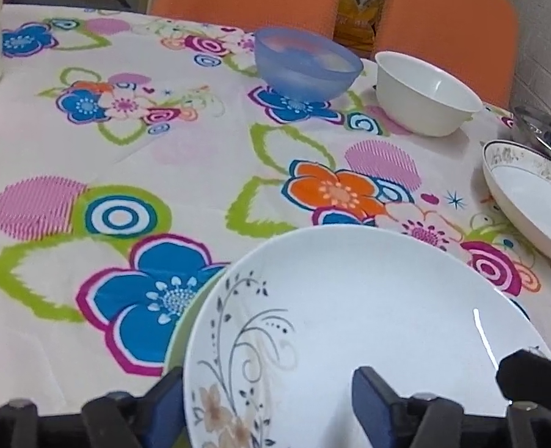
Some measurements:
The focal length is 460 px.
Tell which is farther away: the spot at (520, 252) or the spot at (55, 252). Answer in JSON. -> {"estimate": "spot at (520, 252)"}
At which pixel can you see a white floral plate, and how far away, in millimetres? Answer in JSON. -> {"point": [368, 323], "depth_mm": 177}
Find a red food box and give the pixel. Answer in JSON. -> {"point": null}
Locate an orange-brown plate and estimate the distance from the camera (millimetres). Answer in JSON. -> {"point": null, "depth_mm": null}
